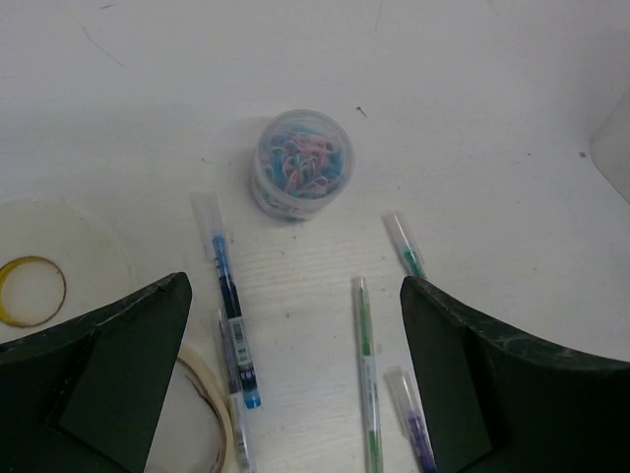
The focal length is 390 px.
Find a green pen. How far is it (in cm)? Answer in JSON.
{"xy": [359, 288], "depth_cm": 27.4}
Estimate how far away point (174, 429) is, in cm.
23.4
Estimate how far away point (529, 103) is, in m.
0.334
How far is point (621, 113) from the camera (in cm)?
33.2
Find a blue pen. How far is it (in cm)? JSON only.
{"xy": [207, 209], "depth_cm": 26.1}
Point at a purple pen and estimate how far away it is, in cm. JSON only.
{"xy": [399, 383], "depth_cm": 26.8}
